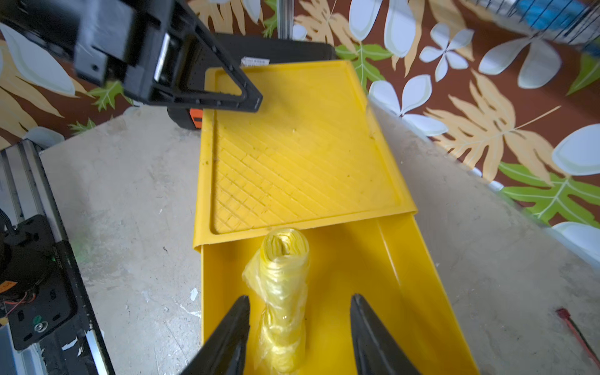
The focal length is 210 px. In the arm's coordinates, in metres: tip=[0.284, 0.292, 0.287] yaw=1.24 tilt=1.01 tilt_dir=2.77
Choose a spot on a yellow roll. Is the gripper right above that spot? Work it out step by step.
Yellow roll: pixel (276, 271)
Going straight down, the gripper lands at: (295, 312)
Error right in the image ≈ -0.013 m
Error up in the image ≈ 0.020 m
Image right, in the arm's axes = (cos(yaw), sin(yaw)) = (cos(1.24), sin(1.24)) = (0.325, 0.946)
Image up, in the arm's axes = (-sin(yaw), cos(yaw)) = (-0.946, 0.325)
Move = error right × image right + error up × image up = -0.013 × (0.325, 0.946) + 0.020 × (-0.946, 0.325) = (-0.023, -0.006) m
New position = tip + move = (0.284, 0.292) + (-0.023, -0.006) = (0.261, 0.286) m
Distance to move = √((-0.023)² + (-0.006)²) = 0.024 m
Lined up (within 0.02 m)? 0.024 ≥ 0.02, so no
